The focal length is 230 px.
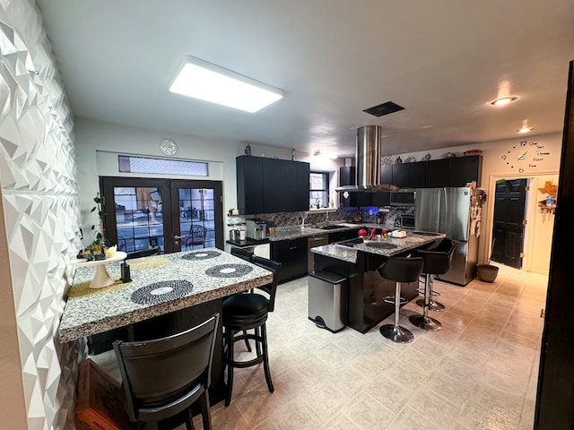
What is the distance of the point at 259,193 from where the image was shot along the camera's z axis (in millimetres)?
4371

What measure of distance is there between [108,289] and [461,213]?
16.5 ft

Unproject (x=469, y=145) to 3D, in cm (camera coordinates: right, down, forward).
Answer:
(375, -143, 474)

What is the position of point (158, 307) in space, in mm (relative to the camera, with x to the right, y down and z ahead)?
(-712, 514, 1274)

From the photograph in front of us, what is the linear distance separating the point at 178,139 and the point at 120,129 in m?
0.74

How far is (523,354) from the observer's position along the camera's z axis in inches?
92.4

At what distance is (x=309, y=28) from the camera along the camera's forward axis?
1350mm

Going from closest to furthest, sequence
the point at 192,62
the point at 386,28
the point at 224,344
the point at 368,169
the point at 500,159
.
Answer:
the point at 386,28 → the point at 192,62 → the point at 224,344 → the point at 368,169 → the point at 500,159

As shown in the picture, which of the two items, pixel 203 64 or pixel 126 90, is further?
pixel 126 90

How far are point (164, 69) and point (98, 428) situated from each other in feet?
7.65

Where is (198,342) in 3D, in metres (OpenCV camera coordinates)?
(-0.46, 0.66, 1.19)

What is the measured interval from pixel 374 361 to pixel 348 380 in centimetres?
39

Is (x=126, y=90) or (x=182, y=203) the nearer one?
(x=126, y=90)

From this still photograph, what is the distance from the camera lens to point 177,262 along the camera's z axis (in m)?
2.10

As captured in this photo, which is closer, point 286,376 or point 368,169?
point 286,376

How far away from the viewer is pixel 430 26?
134cm

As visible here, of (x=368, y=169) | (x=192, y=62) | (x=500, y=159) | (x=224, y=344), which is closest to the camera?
(x=192, y=62)

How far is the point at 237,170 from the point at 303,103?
219 centimetres

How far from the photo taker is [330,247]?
311cm

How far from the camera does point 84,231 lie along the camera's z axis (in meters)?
2.96

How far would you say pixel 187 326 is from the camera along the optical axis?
164 centimetres

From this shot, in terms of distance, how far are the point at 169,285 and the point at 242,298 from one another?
0.69m

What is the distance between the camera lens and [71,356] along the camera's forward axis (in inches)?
53.4
